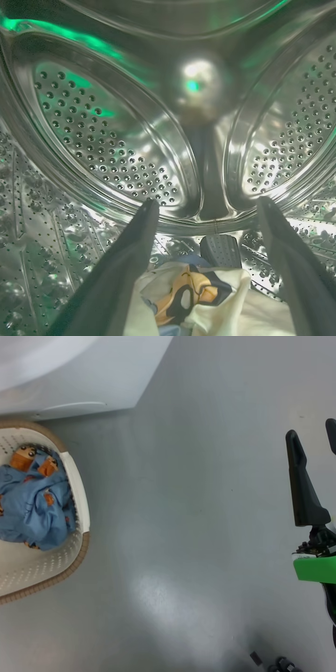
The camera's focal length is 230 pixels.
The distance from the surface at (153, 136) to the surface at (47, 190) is 167 mm.
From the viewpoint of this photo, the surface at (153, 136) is 358 mm away.
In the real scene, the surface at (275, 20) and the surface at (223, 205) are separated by 287 mm, point to point.
